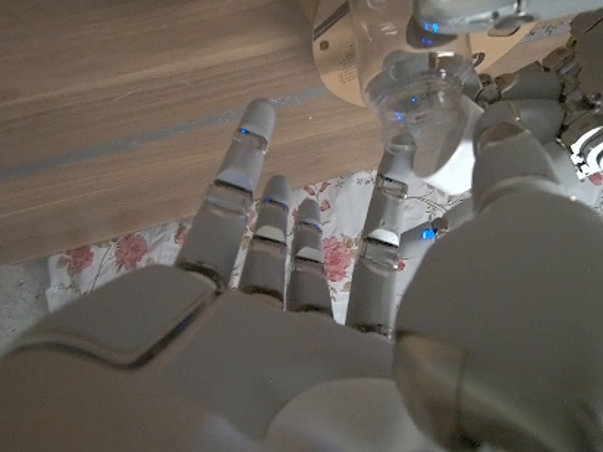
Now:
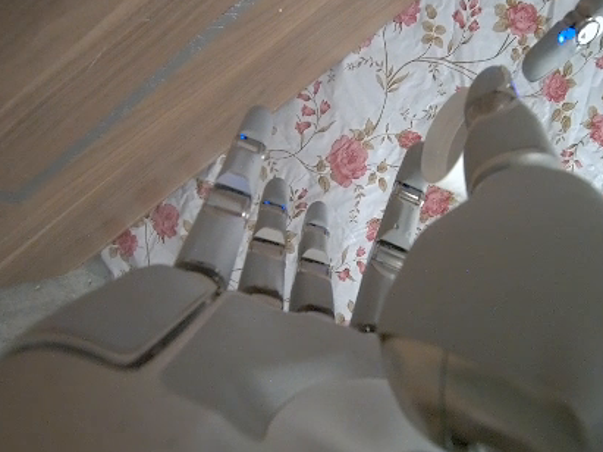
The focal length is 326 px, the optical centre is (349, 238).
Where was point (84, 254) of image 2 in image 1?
[31, 253]
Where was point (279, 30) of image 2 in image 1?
[304, 131]
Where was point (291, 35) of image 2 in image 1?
[313, 139]
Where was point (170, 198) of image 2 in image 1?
[145, 232]
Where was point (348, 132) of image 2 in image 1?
[338, 236]
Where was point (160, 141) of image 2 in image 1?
[158, 179]
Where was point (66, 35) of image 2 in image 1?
[107, 68]
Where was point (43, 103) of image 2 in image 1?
[58, 110]
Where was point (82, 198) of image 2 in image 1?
[55, 202]
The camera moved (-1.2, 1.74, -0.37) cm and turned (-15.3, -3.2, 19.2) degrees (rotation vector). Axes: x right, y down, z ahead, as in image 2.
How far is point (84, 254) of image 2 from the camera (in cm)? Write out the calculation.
Match in image 1: (31, 253)
Lens distortion: small
With the camera's turn undone = (31, 253) rotated by (15.3, 3.2, -19.2) degrees = (77, 263)
Shift in y = 263 - 254 = 9 px, too small to triangulate
Depth by eye ≈ 60.1 cm
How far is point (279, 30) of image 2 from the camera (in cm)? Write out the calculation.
Match in image 1: (304, 131)
Lens distortion: small, but non-square pixels can throw off triangulation
Depth by eye ≈ 41.3 cm
